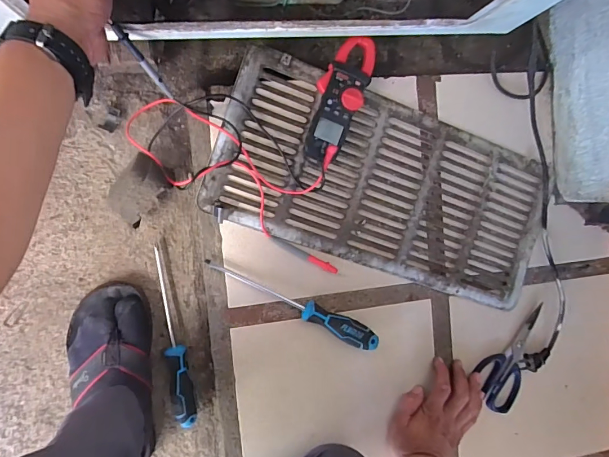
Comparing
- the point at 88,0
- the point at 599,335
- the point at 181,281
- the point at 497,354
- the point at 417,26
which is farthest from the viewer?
the point at 599,335

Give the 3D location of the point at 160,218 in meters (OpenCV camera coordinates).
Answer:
(-0.199, -0.014, 0.536)

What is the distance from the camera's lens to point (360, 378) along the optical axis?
0.582 m

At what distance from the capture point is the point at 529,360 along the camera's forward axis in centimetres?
61.4

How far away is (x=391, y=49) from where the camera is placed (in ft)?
1.928

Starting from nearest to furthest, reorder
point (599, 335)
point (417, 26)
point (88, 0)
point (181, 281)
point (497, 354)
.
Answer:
point (88, 0), point (417, 26), point (181, 281), point (497, 354), point (599, 335)

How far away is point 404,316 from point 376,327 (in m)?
0.046

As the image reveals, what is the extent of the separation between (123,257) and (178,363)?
0.535ft

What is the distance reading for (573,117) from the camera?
0.575 metres

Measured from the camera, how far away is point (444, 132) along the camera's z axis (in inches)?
22.54

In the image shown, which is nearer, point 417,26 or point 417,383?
point 417,26

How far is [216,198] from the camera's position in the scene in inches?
20.06

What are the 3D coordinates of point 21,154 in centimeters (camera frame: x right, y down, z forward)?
(-19.3, -5.1, 26.3)

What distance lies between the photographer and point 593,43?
21.11 inches

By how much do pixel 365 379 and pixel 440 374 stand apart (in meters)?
0.107

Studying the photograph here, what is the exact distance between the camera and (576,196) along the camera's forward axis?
59.1 cm

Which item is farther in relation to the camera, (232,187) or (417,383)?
(417,383)

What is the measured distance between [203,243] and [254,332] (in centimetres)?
14.0

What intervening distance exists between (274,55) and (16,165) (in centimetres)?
35.3

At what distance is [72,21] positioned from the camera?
12.50 inches

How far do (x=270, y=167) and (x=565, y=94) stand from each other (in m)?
0.453

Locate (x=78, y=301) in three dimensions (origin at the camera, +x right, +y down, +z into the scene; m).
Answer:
(-0.307, 0.099, 0.529)

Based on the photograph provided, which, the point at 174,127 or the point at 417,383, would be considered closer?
the point at 174,127
